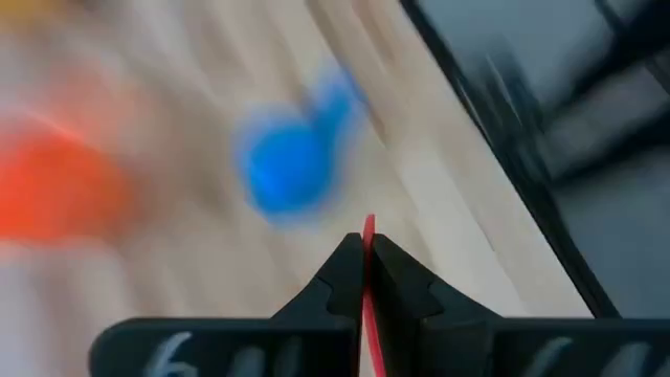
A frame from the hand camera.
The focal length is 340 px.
> Is the point at [484, 285] less than 6 inches out from the lens?
A: Yes B: No
B: No
> Between the point at [257, 279] and the point at [405, 135], which is at greater depth?
A: the point at [257, 279] B: the point at [405, 135]
B: the point at [405, 135]
> Which is farther away in this picture, the point at [631, 229] or the point at [527, 244]?
A: the point at [527, 244] B: the point at [631, 229]
B: the point at [631, 229]
> need distance the point at [405, 135] to the point at [24, 324]
A: 21.1 inches B: 13.5 inches
B: 13.5 inches
> Checking: how far is the point at [141, 293] from my camera right now?
A: 20.9 inches B: 10.3 inches
B: 10.3 inches
> From the camera, how far is the point at [24, 324]?
A: 17.3 inches B: 9.8 inches
B: 9.8 inches
> Quick check: how far is the point at [257, 279] from the point at [527, 244]?
A: 5.4 inches B: 9.3 inches
B: 9.3 inches
